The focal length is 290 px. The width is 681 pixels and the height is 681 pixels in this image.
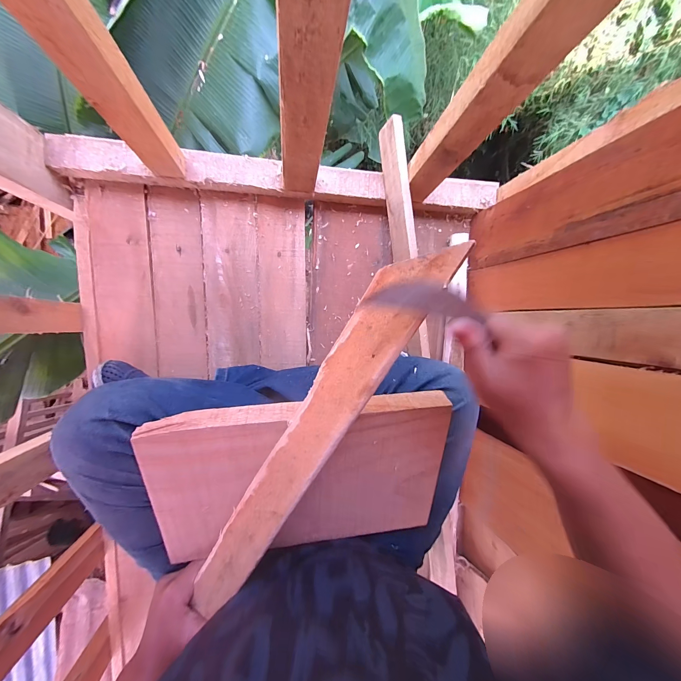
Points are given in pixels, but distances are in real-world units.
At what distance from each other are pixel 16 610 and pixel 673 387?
0.814 metres

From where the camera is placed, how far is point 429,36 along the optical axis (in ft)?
6.173

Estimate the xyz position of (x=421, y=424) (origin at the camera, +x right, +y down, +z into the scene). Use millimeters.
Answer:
(90, 94, 323)

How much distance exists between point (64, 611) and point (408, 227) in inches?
77.87

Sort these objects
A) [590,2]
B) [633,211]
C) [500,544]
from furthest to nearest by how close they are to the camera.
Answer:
[500,544], [633,211], [590,2]

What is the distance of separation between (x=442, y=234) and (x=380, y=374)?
46.8 centimetres

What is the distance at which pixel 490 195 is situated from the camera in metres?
0.554

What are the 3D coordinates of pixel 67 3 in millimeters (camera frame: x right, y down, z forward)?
(-200, -246, 211)

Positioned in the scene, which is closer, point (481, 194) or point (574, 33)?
point (574, 33)

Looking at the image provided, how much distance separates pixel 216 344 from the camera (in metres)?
0.528

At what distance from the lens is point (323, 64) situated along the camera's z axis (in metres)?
0.260

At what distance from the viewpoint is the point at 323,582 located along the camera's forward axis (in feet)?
0.975

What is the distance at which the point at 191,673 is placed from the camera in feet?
0.792

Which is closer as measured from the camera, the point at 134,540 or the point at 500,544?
the point at 134,540

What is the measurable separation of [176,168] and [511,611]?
2.993 feet

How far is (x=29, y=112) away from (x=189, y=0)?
0.650 meters

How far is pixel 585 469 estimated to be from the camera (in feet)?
0.714

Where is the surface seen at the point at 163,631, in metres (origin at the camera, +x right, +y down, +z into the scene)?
(-0.191, 0.312, 0.311)

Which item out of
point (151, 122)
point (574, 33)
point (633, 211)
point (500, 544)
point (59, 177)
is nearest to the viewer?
point (574, 33)

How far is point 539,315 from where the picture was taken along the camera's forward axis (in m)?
0.428

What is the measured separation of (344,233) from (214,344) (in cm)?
32.0

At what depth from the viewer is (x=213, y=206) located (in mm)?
505

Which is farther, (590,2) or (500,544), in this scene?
(500,544)
